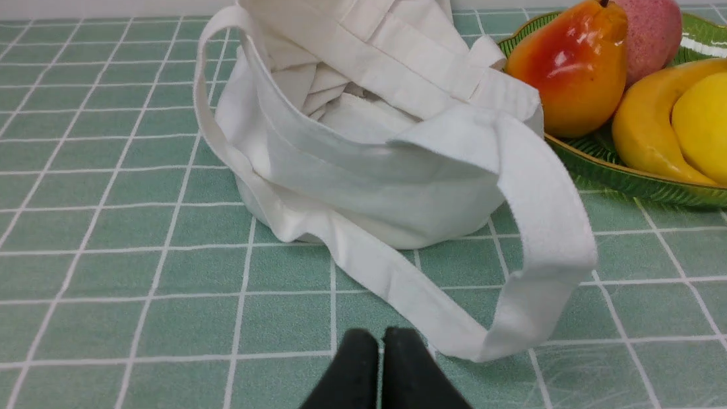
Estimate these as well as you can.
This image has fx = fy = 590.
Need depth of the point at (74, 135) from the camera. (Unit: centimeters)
43.0 cm

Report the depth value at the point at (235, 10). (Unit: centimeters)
28.3 cm

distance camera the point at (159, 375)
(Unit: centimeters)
27.4 cm

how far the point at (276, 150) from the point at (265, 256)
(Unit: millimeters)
71 mm

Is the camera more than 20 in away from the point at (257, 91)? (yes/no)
no

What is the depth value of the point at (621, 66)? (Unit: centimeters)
37.8 cm

